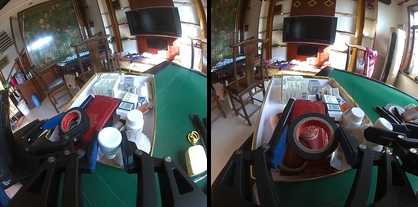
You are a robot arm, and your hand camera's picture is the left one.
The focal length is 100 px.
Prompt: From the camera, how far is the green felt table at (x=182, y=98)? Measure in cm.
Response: 25.0 centimetres

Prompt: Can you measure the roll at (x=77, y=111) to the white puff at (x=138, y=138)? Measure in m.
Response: 0.116 metres

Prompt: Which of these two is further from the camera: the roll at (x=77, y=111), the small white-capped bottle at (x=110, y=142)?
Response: The roll

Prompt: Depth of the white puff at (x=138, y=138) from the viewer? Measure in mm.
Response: 133 millimetres

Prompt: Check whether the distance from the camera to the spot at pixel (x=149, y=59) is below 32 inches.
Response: Nope

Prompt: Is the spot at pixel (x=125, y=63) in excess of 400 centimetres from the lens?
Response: Nope

